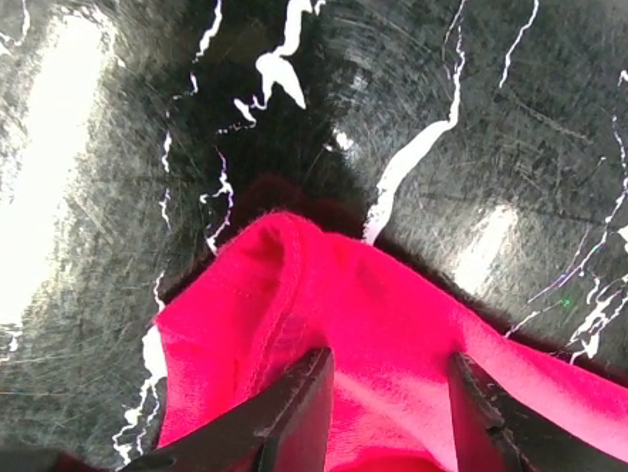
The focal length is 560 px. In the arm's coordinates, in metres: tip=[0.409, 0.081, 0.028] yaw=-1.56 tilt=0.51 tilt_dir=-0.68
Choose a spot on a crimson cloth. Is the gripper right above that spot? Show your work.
Crimson cloth: at (353, 303)
Where the gripper would land: (387, 360)
Gap right in the image ≈ -0.009 m
Gap up in the image ≈ 0.018 m
Image right, in the arm's axes = (cos(yaw), sin(yaw)) = (cos(-1.56), sin(-1.56)) = (0.011, -1.000)
Image up, in the arm's axes = (-sin(yaw), cos(yaw)) = (1.000, 0.011)
Move = gap right * image right + gap up * image up = -0.009 * (0.011, -1.000) + 0.018 * (1.000, 0.011) = (0.018, 0.009) m
New position = tip + move = (0.409, 0.081) + (0.018, 0.009) = (0.427, 0.090) m
Length of the move = sqrt(0.018^2 + 0.009^2) = 0.02012 m
Lined up (within 0.02 m)? 0.02012 >= 0.02, so no
